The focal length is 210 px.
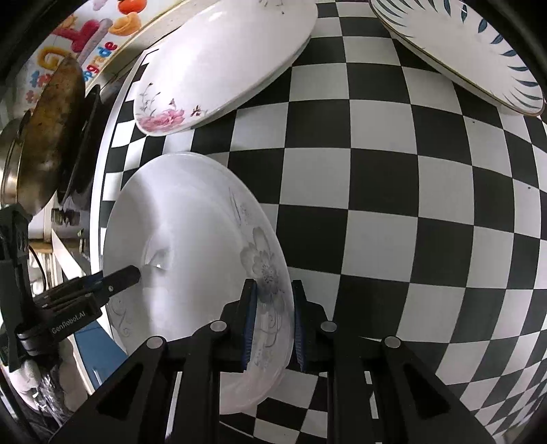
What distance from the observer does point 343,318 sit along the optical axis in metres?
0.112

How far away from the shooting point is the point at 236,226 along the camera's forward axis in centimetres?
12.8

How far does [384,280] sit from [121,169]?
0.288 m

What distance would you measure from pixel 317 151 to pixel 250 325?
0.102 metres

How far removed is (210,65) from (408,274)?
0.791 feet

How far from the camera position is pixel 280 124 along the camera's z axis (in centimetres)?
12.7

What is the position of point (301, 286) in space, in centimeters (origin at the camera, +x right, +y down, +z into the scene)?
(1.5, 2.8, 10.5)

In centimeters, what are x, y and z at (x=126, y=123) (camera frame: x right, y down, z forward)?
(-19.8, -14.7, 20.7)

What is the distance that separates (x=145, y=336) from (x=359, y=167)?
230mm

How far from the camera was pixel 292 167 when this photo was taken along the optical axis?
0.124 meters

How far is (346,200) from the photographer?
0.369 ft

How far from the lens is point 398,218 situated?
0.101 meters

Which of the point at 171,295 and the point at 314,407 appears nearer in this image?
the point at 314,407

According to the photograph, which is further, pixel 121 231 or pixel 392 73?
pixel 121 231

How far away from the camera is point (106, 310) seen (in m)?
0.221

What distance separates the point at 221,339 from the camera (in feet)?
0.226

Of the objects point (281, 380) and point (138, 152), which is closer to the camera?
point (281, 380)
